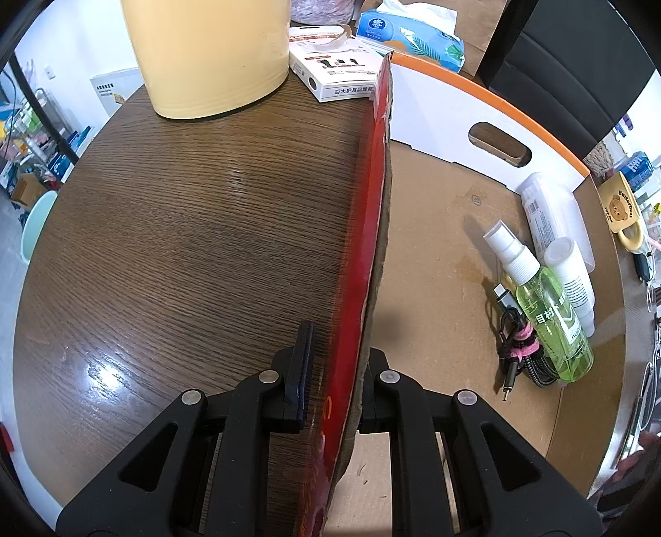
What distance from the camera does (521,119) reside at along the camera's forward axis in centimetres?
12.7

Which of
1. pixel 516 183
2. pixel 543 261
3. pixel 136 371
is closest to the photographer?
pixel 136 371

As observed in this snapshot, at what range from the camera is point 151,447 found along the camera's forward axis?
4.2 centimetres

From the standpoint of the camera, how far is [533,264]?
0.12 meters

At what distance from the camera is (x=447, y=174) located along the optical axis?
0.18 metres

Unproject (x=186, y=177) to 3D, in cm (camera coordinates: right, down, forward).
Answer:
(-9.7, -5.9, 14.9)

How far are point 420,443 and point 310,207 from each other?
134 mm

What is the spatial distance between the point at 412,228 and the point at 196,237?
0.13m

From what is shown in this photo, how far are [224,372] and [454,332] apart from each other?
132 mm

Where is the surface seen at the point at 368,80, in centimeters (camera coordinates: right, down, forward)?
(3.4, -15.8, 17.9)

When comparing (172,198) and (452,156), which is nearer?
(172,198)

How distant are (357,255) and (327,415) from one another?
4.7 centimetres

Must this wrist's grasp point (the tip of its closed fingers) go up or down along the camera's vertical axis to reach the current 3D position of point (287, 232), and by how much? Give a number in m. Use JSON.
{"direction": "up", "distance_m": 0.052}

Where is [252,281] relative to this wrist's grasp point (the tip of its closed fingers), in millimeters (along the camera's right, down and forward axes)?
(-41, -25, 3)

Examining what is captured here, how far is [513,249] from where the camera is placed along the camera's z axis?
4.91 inches

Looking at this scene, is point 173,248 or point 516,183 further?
point 516,183

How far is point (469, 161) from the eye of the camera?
175 mm

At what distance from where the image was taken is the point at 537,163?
6.00 inches

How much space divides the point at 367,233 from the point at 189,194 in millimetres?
129

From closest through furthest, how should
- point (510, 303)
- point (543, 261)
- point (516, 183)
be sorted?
point (510, 303) < point (543, 261) < point (516, 183)

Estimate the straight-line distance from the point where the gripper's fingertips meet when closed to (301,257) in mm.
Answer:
42

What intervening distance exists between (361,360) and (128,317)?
13.8cm

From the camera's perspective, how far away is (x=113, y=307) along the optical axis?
0.12 meters

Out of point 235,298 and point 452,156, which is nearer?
point 235,298

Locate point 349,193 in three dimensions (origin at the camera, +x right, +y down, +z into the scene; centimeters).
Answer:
(1.3, -4.4, 15.8)

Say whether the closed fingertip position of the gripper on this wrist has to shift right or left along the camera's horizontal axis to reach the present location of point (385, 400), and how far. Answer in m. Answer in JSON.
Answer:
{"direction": "right", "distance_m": 0.018}

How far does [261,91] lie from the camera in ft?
0.57
